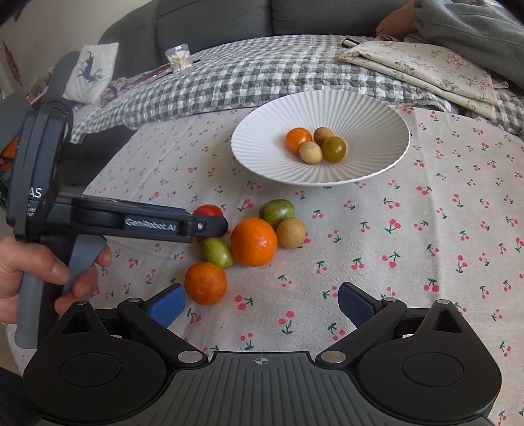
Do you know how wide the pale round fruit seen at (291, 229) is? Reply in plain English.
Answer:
The true width of the pale round fruit seen at (291, 229) is 2.6 centimeters.
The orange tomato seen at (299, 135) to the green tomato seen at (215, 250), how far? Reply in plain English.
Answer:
Measured point to point, the orange tomato seen at (299, 135) and the green tomato seen at (215, 250) are 17.2 centimeters apart.
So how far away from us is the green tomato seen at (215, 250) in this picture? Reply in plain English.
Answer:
The range from the camera to the green tomato seen at (215, 250) is 21.4 centimeters.
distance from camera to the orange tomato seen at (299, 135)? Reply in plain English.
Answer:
The distance between the camera and the orange tomato seen at (299, 135) comes out to 28.1 centimeters.
